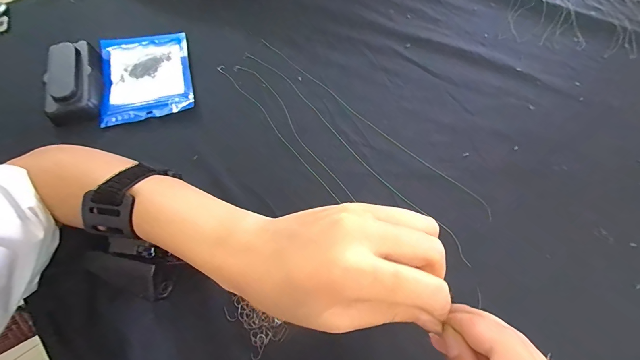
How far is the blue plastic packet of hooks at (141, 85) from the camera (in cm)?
37.2
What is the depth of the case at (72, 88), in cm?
34.9
